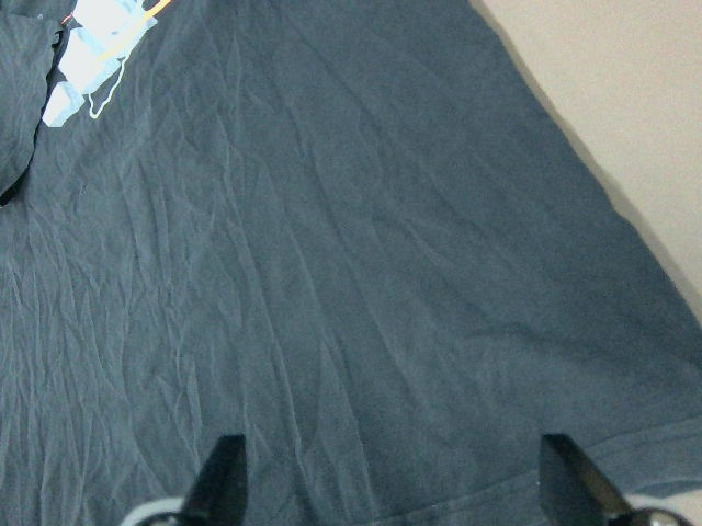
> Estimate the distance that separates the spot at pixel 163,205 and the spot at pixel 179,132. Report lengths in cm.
I get 5.2 centimetres.
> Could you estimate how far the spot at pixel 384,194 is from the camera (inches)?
10.8 inches from the camera.
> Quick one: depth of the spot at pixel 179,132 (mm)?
354 millimetres from the camera.
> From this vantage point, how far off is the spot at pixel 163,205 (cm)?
It's about 35.6 centimetres away.
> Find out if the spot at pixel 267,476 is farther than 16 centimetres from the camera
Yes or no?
Yes.
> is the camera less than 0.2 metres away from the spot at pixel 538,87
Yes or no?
No.
